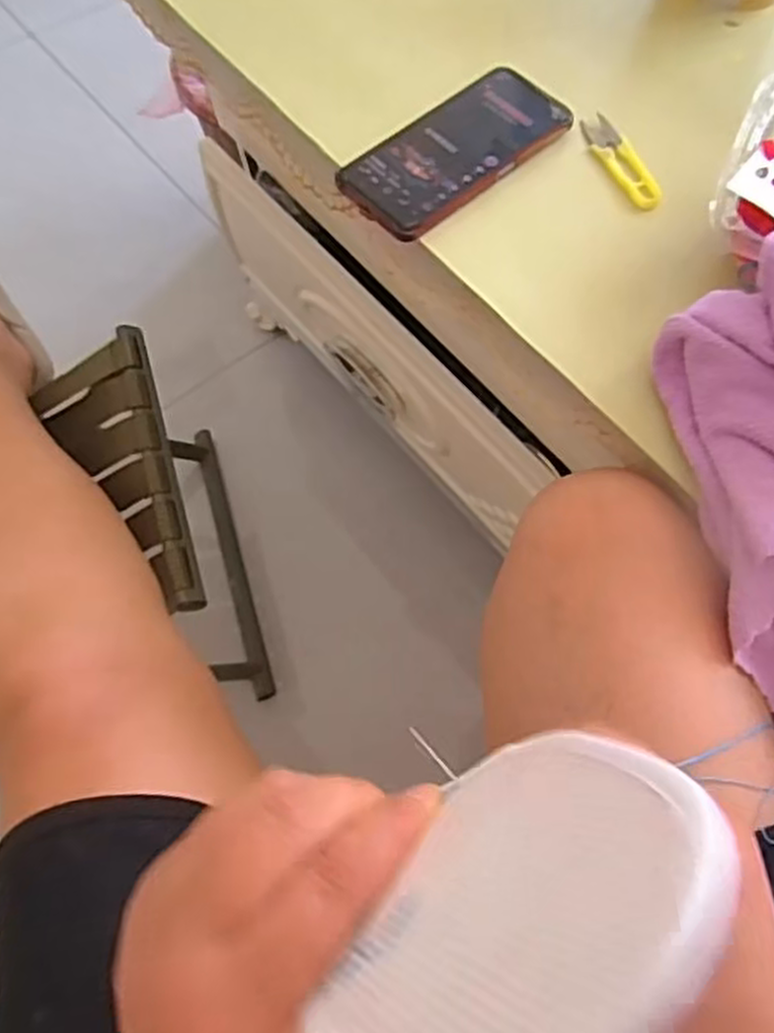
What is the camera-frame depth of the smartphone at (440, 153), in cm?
53.8
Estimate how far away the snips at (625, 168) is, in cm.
54.6
